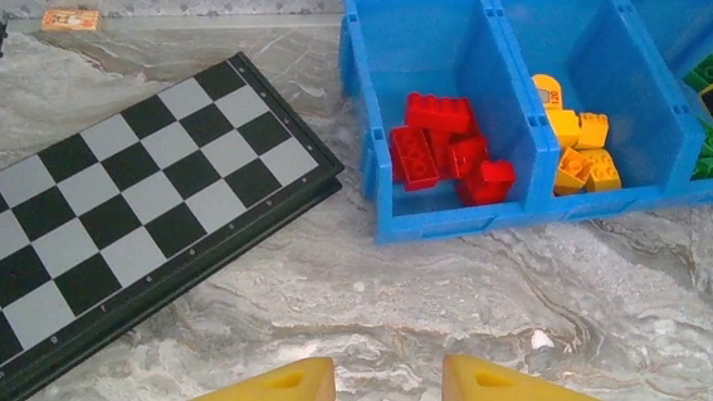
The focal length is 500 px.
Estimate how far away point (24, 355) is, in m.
0.370
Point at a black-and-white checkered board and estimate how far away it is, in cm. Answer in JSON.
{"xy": [122, 226], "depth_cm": 42.5}
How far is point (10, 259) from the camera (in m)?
0.400
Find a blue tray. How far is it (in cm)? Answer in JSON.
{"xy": [512, 213], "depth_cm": 46.3}
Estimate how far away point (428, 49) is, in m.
0.564
